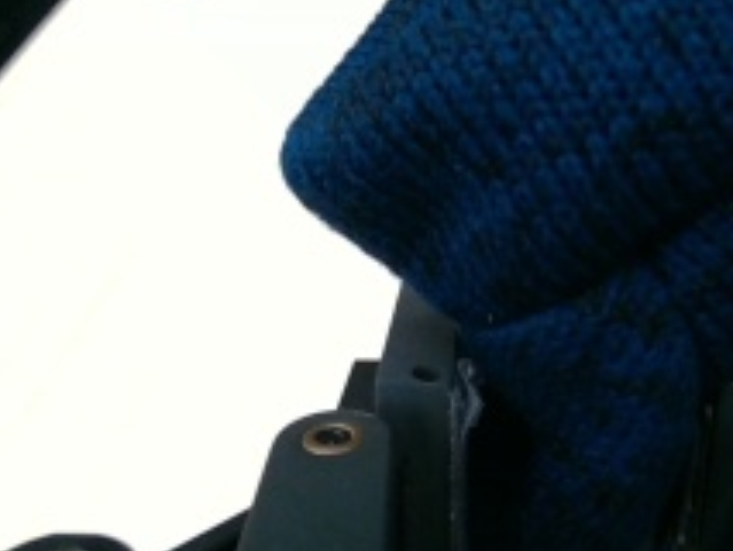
what's the real distance pixel (290, 428) to pixel (325, 273)
[cm] About 19.0 cm.
Which of pixel (325, 273) and pixel (239, 74) is at the front, depth-wise? Pixel (325, 273).
Depth to pixel (70, 18), please. [cm] About 44.7 cm.
Which of pixel (290, 428) and pixel (1, 494) is at the front, depth-wise? Pixel (290, 428).
Distance, pixel (239, 74) to pixel (428, 328)? [cm] About 28.5 cm.
